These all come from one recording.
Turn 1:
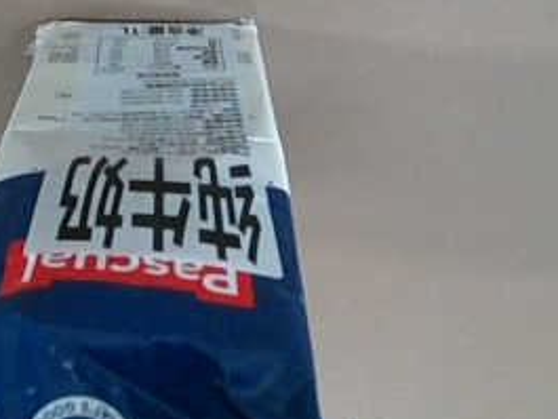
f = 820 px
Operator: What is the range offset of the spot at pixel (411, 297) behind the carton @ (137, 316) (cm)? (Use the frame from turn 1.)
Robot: 20.4 cm
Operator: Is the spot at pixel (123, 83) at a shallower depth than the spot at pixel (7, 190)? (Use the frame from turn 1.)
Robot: No
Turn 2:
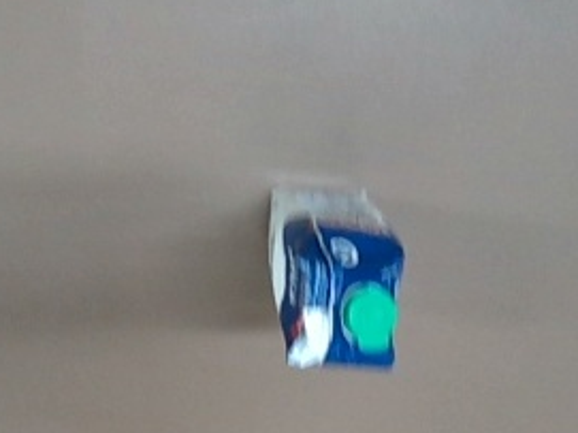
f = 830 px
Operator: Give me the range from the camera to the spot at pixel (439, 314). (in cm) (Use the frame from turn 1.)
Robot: 35.2 cm
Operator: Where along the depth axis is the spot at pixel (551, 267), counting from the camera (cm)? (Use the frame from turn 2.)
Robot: 68.9 cm
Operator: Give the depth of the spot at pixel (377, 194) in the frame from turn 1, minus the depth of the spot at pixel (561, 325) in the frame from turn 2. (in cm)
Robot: -38.2 cm
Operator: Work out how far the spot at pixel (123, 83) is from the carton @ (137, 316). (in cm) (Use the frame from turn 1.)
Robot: 10.0 cm
